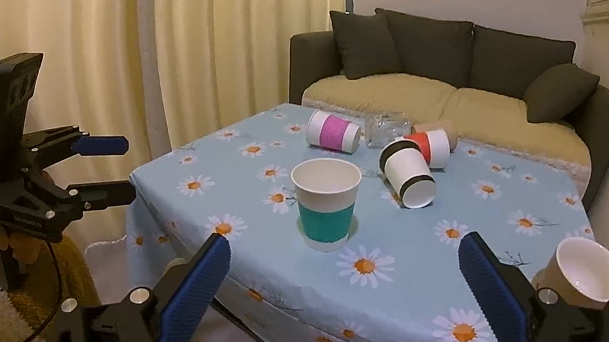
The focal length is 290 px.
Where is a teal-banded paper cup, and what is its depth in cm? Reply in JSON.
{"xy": [315, 197], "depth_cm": 27.9}
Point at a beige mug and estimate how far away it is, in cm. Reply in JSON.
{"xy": [575, 256], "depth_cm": 22.3}
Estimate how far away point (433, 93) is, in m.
1.10
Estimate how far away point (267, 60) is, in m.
1.27
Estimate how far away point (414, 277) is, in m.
0.29
